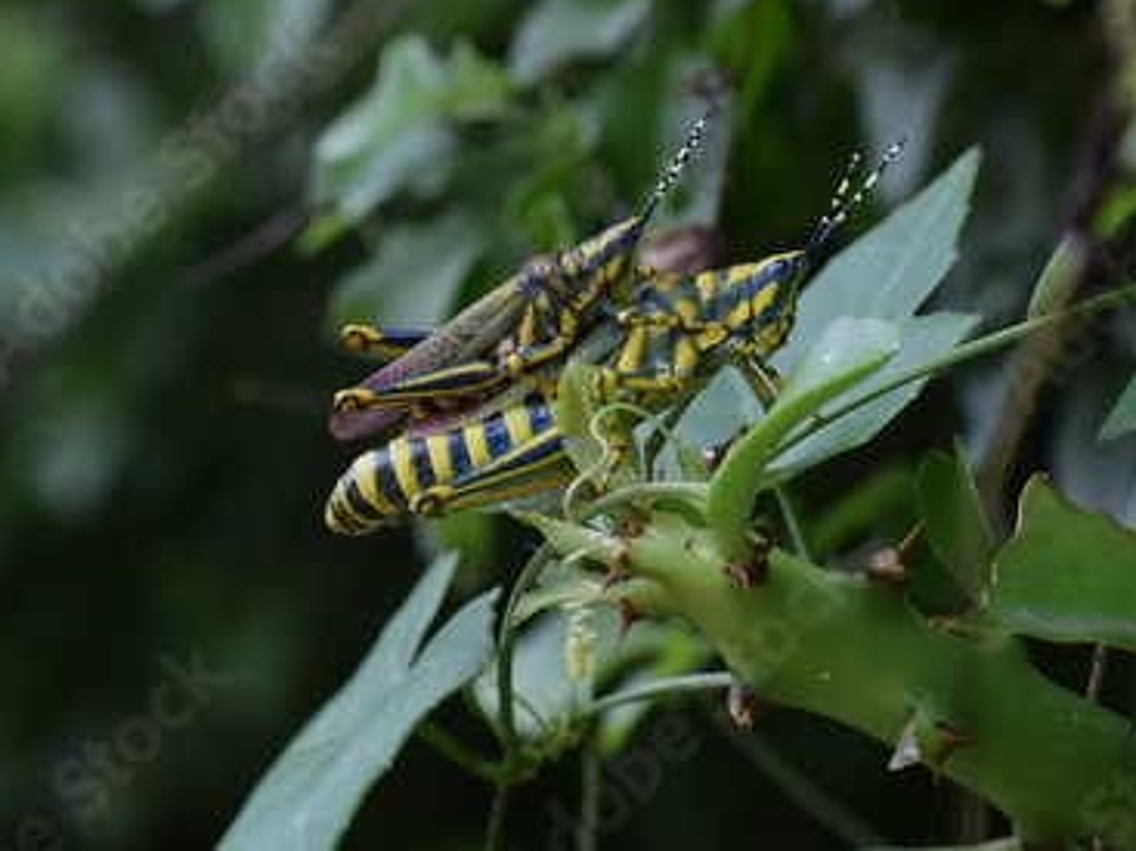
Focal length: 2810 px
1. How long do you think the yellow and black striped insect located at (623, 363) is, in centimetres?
I'd put the yellow and black striped insect located at (623, 363) at 6.6 centimetres.
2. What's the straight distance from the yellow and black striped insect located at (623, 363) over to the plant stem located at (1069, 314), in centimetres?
I get 5.8 centimetres.
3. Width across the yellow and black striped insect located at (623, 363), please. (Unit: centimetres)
roughly 1.1 centimetres
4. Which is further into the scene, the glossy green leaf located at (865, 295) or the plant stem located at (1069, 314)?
The glossy green leaf.
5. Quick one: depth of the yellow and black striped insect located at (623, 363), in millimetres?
Roughly 274 millimetres from the viewpoint.
